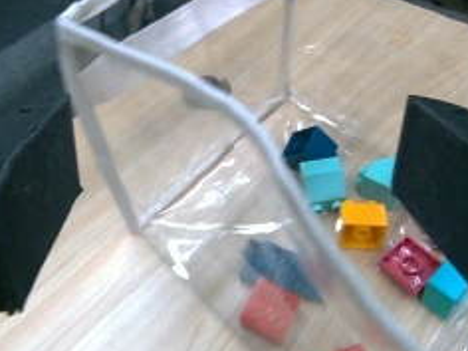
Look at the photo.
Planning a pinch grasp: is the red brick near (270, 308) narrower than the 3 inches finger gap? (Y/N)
Y
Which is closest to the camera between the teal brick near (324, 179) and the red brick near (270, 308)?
red brick
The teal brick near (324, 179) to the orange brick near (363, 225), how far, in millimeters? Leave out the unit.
47
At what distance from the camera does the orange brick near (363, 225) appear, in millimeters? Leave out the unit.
305
